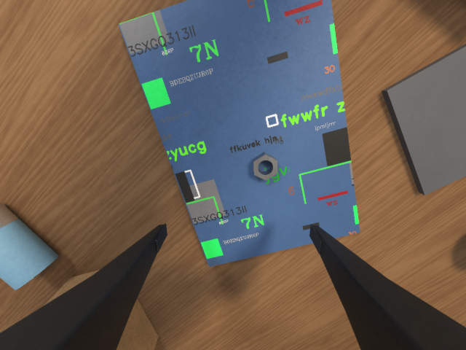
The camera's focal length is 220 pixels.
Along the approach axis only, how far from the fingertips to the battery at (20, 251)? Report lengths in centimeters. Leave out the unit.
2.6
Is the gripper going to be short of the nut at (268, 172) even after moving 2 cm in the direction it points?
Yep.
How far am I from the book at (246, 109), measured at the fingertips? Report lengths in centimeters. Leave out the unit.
7.8
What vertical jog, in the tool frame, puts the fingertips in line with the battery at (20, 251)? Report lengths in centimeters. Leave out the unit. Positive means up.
-3.7
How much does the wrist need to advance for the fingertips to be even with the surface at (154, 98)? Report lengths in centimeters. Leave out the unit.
4.4
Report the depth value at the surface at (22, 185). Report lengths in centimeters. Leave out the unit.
17.8
